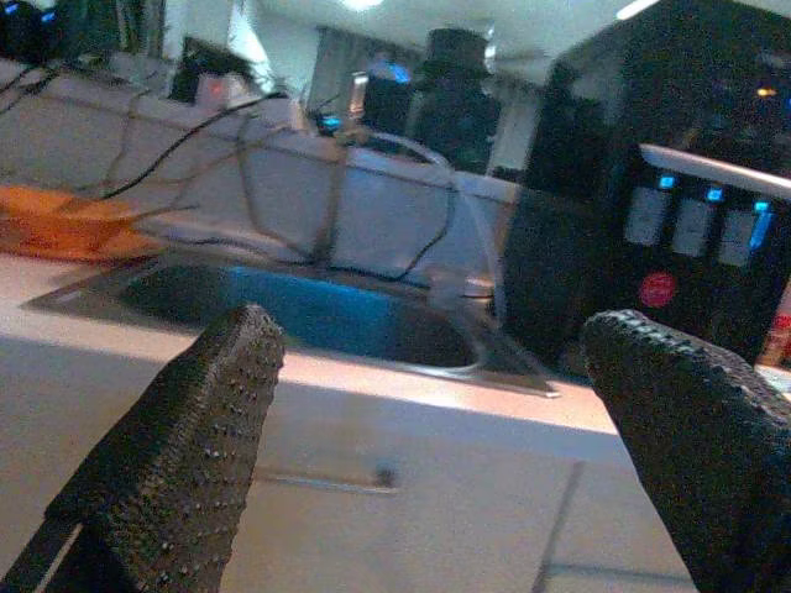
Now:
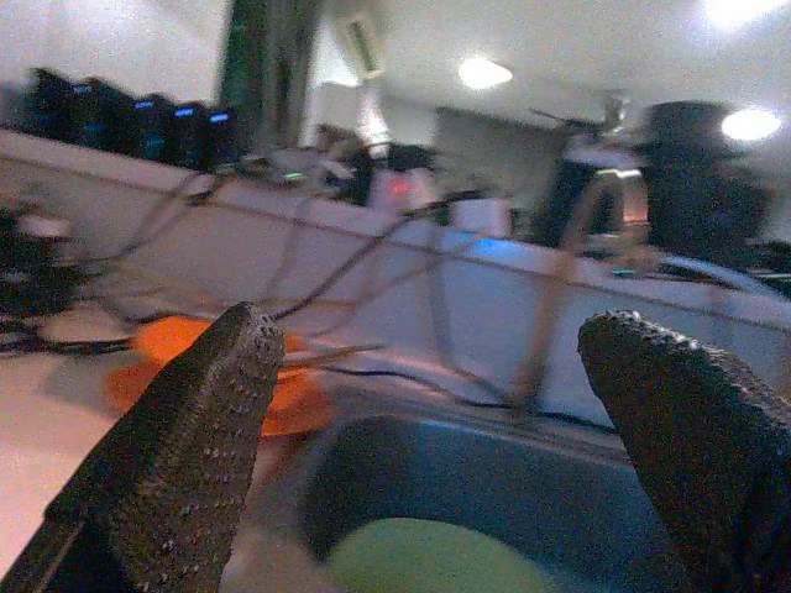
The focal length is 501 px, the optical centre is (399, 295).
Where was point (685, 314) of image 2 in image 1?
[434, 190]
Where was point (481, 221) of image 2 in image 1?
[280, 117]
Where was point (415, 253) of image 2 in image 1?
[228, 142]
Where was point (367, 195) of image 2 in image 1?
[194, 95]
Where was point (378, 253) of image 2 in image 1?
[199, 142]
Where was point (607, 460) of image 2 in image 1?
[371, 293]
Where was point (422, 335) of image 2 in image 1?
[239, 209]
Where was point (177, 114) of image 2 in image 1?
[7, 10]
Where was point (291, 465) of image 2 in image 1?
[111, 275]
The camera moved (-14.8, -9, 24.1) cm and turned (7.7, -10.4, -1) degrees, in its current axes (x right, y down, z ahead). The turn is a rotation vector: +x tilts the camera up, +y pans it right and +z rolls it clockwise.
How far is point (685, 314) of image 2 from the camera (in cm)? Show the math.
In image 1: (434, 190)
Lens distortion: small
With the camera's turn undone = (434, 190) rotated by (-7.7, 10.4, 1) degrees = (527, 258)
Parallax in x = 527 - 685 = -158 px
Pixels from centre = 527 - 399 = 128 px
Depth = (focal length * move right - pixels from centre * move ahead) / parallax = (501 * (-14.8) - 128 * 24.1) / (-158) = (-7414.8 - 3084.8) / (-158) = -10499.6 / (-158) = 66.5 cm
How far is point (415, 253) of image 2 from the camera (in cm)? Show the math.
In image 1: (228, 142)
Lens distortion: small
With the camera's turn undone = (228, 142) rotated by (-7.7, 10.4, 1) degrees = (330, 216)
Parallax in x = 330 - 415 = -85 px
Pixels from centre = 330 - 399 = -69 px
Depth = (focal length * move right - pixels from centre * move ahead) / parallax = (501 * (-14.8) - (-69) * 24.1) / (-85) = (-7414.8 - (-1662.9)) / (-85) = -5751.9 / (-85) = 67.7 cm
